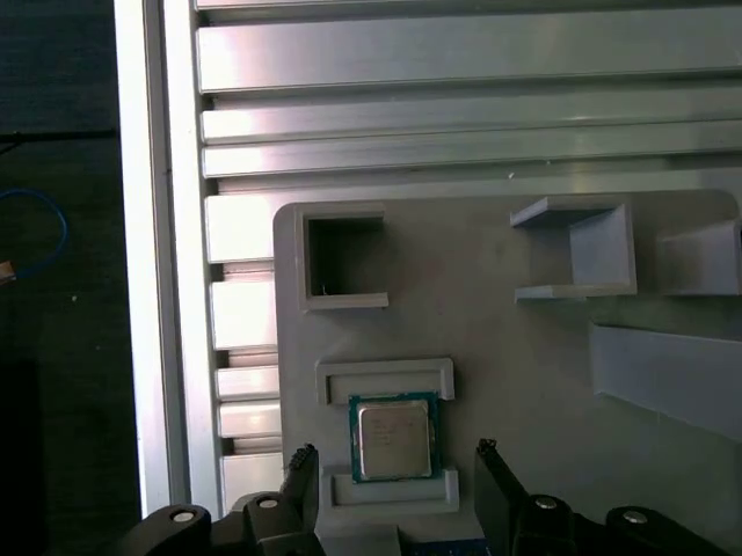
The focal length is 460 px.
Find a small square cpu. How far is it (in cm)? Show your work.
Pixel: (392, 428)
Edges: (351, 439), (437, 435)
Span in the image = √((437 - 351)² + (439 - 435)²) = 86 px
Real span ≈ 3.6 cm
Distance from the camera = focal length × real span / span in the image = 460 × 3.6 / 86 = 19.3 cm
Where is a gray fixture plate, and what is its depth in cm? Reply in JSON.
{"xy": [449, 260], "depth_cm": 20.8}
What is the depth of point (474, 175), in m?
0.218
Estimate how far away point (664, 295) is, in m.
0.212
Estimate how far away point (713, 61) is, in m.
0.222
